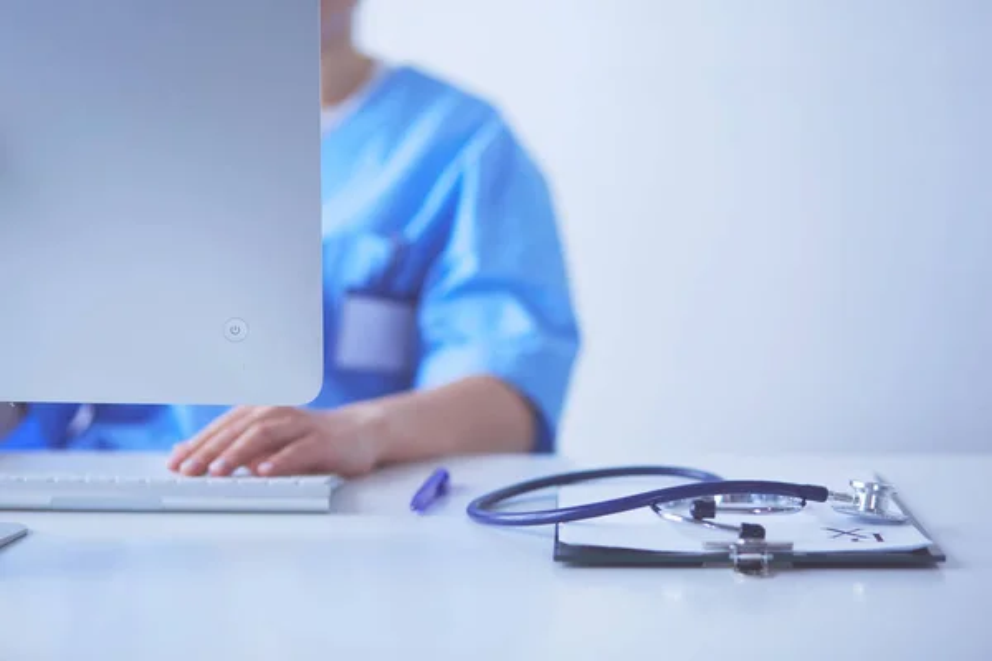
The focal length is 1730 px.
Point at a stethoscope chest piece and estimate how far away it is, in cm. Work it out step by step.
Pixel: (868, 503)
Edge pixels: (832, 494), (905, 516)
Span in the image = √((905 - 832)² + (516 - 494)²) = 76 px
Actual span ≈ 4.7 cm
Distance from the camera = focal length × actual span / span in the image = 1730 × 4.7 / 76 = 107.0 cm
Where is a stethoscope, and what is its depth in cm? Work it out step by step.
Pixel: (691, 499)
Edge pixels: (470, 503), (890, 499)
Span in the image = √((890 - 470)² + (503 - 499)²) = 420 px
Actual span ≈ 25.8 cm
Distance from the camera = focal length × actual span / span in the image = 1730 × 25.8 / 420 = 106.3 cm
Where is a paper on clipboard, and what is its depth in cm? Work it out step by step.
Pixel: (695, 537)
Edge pixels: (562, 524), (930, 541)
Span in the image = √((930 - 562)² + (541 - 524)²) = 368 px
Actual span ≈ 22.0 cm
Distance from the camera = focal length × actual span / span in the image = 1730 × 22.0 / 368 = 103.4 cm
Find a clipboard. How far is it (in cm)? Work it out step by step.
Pixel: (749, 552)
Edge pixels: (554, 556), (941, 549)
Span in the image = √((941 - 554)² + (556 - 549)²) = 387 px
Actual span ≈ 22.2 cm
Distance from the camera = focal length × actual span / span in the image = 1730 × 22.2 / 387 = 99.2 cm
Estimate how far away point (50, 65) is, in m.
1.083
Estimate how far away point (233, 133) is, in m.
1.077
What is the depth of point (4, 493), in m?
1.188
